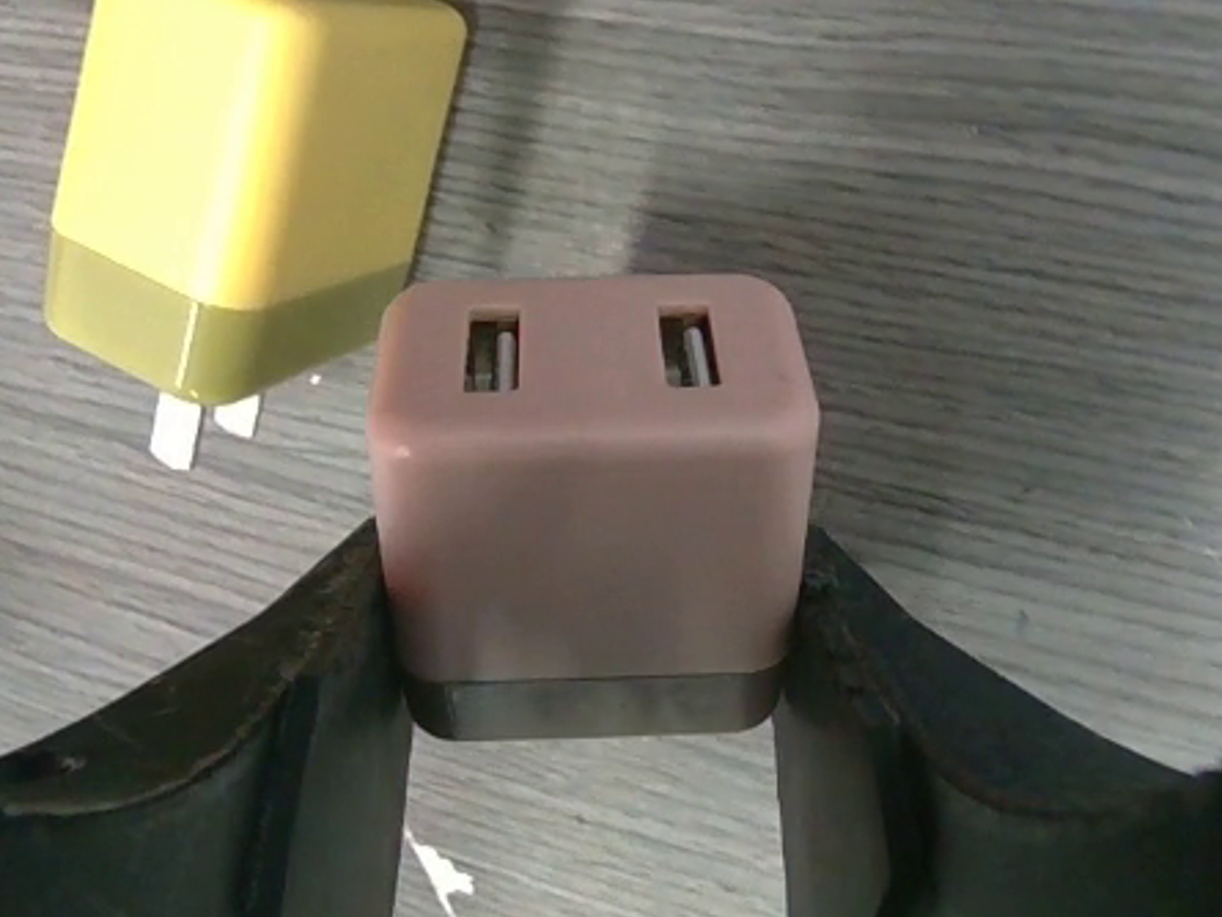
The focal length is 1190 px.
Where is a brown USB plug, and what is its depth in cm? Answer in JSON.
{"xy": [594, 404], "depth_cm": 10.5}
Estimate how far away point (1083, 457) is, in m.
0.136
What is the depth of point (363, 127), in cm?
12.8
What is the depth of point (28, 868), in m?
0.048
